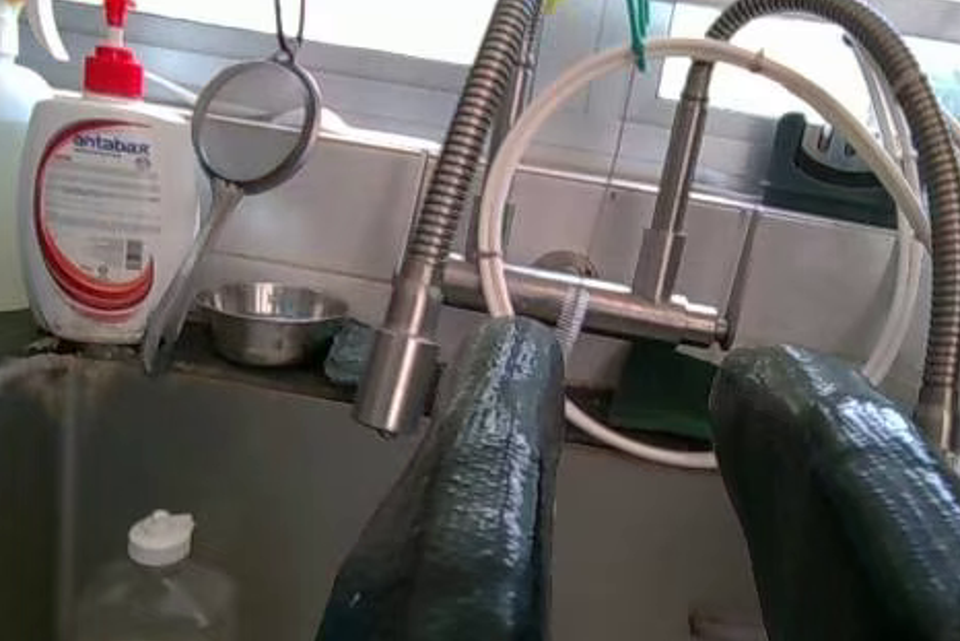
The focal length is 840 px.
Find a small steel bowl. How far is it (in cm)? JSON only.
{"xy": [268, 324], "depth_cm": 45.3}
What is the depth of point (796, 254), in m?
0.482
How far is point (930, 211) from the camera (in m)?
0.332
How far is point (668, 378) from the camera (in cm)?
48.1
